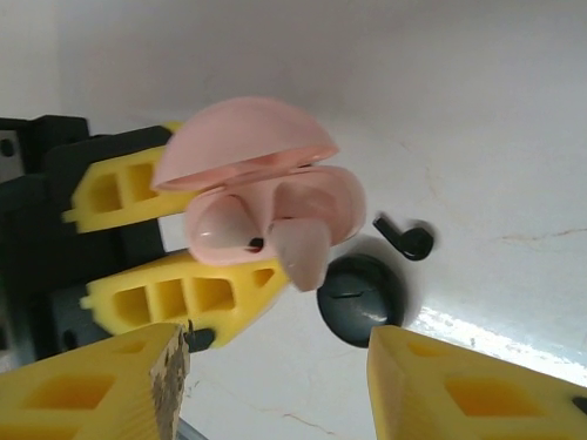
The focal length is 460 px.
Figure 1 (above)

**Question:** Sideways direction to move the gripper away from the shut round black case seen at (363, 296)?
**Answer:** left

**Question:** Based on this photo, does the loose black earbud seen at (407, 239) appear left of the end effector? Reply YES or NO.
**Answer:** NO

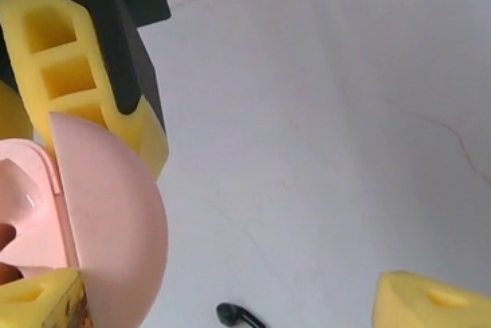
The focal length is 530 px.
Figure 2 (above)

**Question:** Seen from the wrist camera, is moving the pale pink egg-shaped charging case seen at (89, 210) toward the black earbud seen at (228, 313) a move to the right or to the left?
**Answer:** right

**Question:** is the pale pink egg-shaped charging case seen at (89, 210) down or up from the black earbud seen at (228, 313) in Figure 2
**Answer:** up

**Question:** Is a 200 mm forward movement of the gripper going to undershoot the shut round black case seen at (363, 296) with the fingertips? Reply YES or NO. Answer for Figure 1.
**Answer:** NO

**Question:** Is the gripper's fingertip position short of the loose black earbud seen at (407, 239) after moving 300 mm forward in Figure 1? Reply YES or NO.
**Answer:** NO

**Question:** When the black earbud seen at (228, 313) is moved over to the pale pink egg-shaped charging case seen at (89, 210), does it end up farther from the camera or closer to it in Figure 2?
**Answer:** closer

